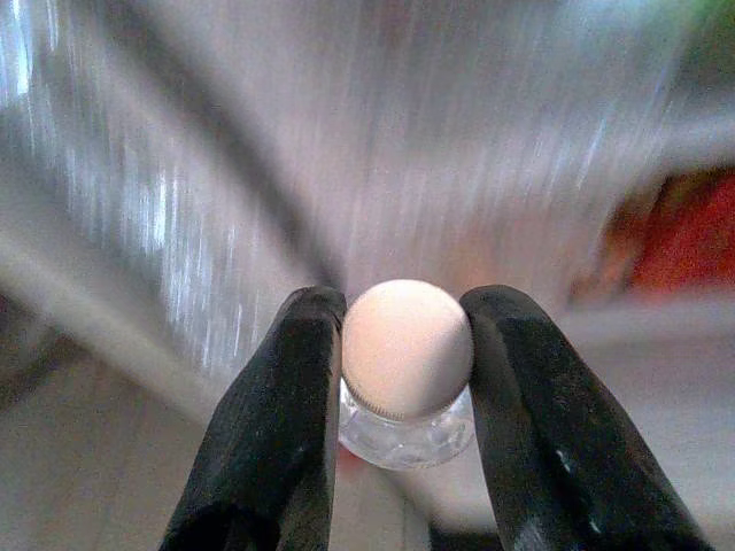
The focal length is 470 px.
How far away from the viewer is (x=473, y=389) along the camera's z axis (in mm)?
93

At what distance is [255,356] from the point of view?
7.5cm

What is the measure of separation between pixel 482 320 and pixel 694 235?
398mm

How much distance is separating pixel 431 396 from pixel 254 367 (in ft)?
0.111

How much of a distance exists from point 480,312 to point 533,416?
0.095 feet

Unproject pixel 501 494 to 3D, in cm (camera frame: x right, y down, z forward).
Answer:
(2.1, 3.5, 7.5)

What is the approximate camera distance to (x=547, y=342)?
73 millimetres

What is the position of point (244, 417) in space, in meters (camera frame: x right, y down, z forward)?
(-0.016, 0.018, 0.061)

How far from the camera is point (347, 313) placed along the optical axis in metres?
0.094

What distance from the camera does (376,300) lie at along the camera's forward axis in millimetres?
95

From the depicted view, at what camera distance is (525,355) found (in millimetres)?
70

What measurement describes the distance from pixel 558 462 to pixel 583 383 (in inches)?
0.51

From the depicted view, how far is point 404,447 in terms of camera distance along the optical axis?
10.8 centimetres

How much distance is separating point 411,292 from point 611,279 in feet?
1.285

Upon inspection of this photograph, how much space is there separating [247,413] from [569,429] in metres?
0.041

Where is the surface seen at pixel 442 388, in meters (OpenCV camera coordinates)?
(0.013, 0.021, 0.086)

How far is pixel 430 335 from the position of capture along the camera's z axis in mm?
90

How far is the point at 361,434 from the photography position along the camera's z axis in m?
0.106
